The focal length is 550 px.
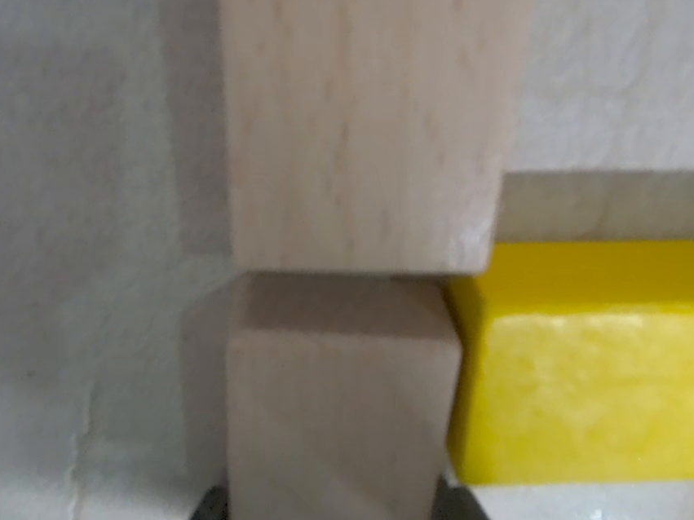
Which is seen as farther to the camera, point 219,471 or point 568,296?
point 219,471

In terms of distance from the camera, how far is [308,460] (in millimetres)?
75

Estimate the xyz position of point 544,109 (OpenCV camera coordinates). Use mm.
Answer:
(24, -17, 66)

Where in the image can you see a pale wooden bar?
(342, 392)

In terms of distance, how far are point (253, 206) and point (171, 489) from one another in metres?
0.062

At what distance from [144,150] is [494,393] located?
0.052m

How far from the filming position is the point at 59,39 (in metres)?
0.060

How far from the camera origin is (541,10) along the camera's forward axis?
59 mm

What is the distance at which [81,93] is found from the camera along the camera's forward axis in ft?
0.209

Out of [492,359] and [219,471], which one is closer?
[492,359]

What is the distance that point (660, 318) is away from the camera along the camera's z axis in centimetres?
6.7

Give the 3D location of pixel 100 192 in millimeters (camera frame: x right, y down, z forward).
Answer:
(-31, -8, 70)

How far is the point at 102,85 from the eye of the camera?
63 millimetres

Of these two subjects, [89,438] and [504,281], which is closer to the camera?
[504,281]

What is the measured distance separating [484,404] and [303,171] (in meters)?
0.037

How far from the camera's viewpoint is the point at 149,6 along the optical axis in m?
0.059

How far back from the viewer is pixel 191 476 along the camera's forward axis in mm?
96

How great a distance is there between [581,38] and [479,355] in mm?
37
